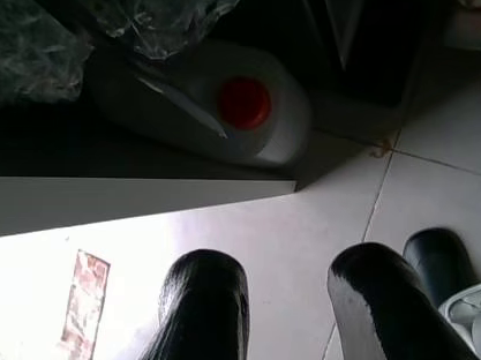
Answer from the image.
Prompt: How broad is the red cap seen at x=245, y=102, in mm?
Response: roughly 43mm

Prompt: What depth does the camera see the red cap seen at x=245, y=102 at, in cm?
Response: Approximately 37.8cm.

